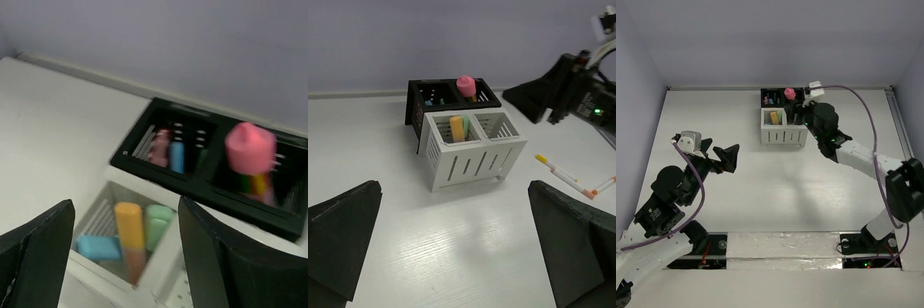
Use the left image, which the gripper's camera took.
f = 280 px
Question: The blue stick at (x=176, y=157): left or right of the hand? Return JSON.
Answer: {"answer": "right"}

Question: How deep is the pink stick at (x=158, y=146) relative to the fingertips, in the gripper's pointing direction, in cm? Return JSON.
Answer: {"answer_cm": 15.9}

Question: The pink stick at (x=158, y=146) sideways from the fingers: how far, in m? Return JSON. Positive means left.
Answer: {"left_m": -0.035}

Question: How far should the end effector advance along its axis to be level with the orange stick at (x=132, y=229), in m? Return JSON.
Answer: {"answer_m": 0.032}

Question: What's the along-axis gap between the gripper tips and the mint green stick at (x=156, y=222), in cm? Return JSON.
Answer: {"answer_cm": 3.8}

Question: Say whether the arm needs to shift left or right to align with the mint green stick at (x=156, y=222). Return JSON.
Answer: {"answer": "right"}

